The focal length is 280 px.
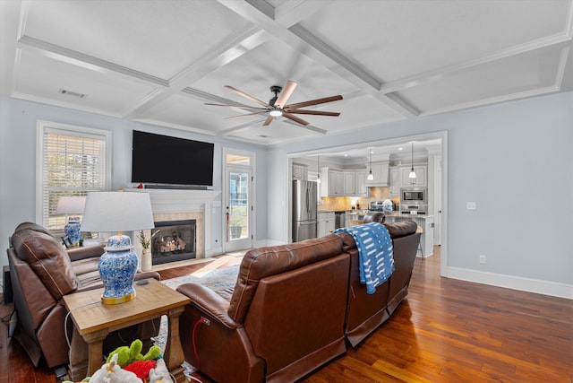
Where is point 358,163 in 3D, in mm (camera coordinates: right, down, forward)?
(2464, -949, 9680)

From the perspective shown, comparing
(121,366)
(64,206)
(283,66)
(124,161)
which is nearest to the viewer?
(121,366)

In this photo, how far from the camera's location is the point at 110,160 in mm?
4703

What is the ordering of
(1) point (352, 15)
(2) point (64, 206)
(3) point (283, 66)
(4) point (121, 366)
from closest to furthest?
(4) point (121, 366) → (1) point (352, 15) → (3) point (283, 66) → (2) point (64, 206)

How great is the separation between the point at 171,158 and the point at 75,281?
3605mm

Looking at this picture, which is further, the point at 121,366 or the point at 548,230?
the point at 548,230

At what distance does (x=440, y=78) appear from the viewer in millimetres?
3287

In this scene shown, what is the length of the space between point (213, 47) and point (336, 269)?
2317 mm

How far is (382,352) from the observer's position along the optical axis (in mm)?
2291

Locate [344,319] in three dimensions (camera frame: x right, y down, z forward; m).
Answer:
(0.46, 1.01, 2.24)

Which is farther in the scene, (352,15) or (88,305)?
(352,15)

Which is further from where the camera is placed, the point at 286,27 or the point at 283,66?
the point at 283,66

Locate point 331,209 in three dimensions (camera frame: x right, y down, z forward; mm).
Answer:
(1506, 596, 9430)

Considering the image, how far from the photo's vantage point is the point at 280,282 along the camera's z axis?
1.61m

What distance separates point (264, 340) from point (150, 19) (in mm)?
2563

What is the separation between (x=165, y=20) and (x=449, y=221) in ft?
15.2

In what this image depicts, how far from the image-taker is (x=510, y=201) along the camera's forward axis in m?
4.05

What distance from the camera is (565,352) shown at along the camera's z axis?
2.35 meters

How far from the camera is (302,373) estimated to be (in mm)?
1920

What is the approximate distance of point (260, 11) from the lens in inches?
81.4

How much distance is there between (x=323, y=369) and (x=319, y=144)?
4901 mm

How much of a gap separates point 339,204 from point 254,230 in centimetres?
380

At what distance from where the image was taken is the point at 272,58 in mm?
2920
